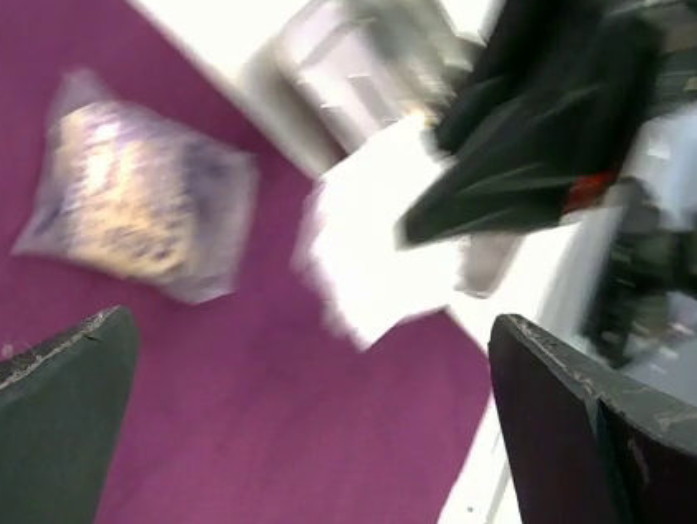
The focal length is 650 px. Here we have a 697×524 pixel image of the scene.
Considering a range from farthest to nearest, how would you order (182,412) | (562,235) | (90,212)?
(562,235) > (182,412) > (90,212)

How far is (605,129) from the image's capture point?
25.0 centimetres

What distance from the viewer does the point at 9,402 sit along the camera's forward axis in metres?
0.093

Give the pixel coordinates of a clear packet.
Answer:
(139, 189)

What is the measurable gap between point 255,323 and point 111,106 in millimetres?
148

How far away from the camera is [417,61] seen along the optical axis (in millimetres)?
515

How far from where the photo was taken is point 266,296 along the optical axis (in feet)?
1.316

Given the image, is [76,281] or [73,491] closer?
[73,491]

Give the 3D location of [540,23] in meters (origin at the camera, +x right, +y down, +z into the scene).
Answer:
(0.074, -0.092, 0.251)

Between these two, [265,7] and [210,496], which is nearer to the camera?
[210,496]

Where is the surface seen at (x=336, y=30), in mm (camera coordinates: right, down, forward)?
(-9, -167, 467)

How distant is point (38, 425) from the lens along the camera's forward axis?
0.102 m

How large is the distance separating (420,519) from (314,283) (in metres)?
0.183

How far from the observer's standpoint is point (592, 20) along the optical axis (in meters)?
0.231

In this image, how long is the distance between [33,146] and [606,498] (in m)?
0.324

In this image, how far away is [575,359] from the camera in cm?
10.9

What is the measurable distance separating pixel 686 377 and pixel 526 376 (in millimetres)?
686

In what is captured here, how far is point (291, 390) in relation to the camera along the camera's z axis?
40.3 centimetres
